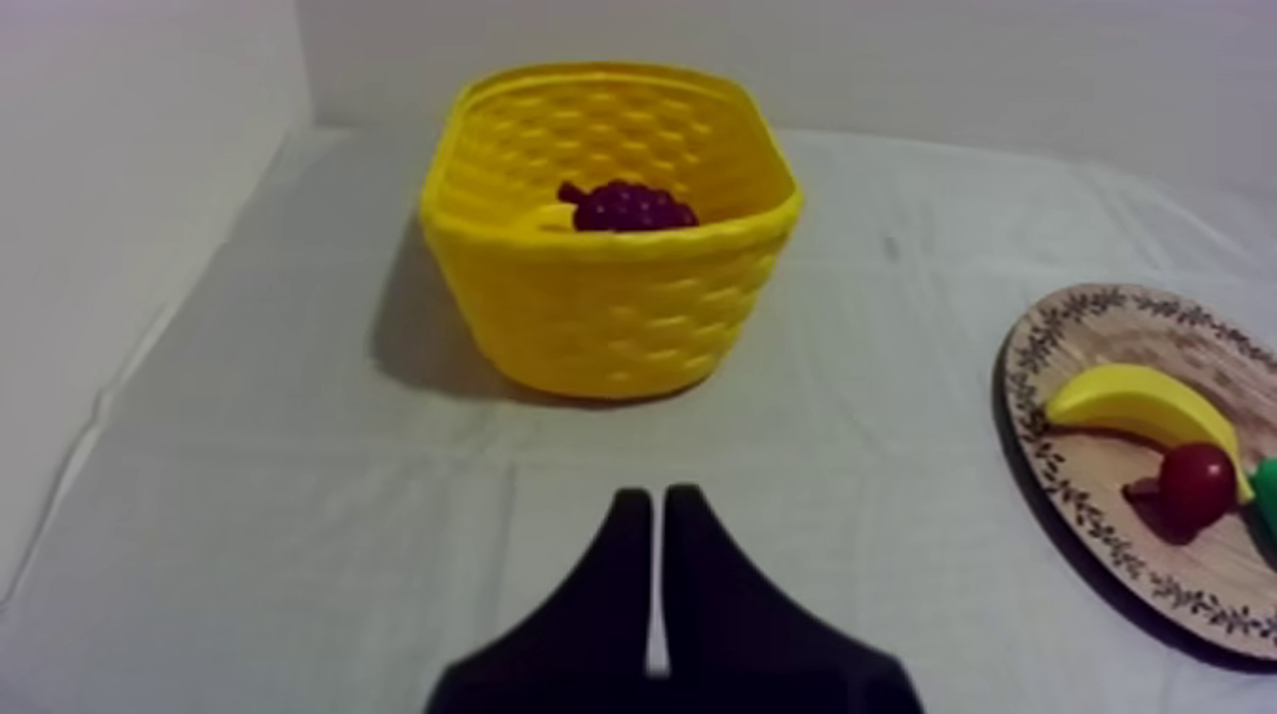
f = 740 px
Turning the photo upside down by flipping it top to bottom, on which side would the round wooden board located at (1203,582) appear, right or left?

right

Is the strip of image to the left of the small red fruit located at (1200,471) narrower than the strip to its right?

no

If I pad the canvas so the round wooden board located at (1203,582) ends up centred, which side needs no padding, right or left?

left

